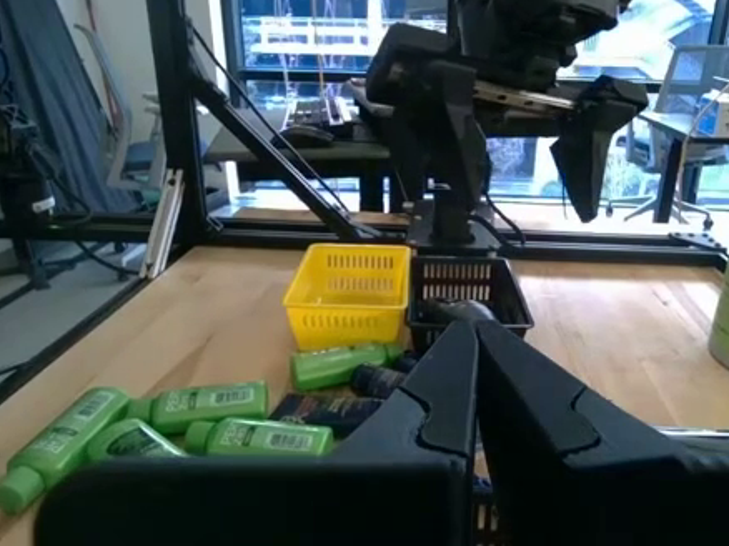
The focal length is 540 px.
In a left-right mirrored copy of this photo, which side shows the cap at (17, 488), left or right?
Right.
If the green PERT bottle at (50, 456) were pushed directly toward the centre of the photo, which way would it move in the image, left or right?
Right.
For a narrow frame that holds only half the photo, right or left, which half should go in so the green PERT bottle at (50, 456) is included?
Left.
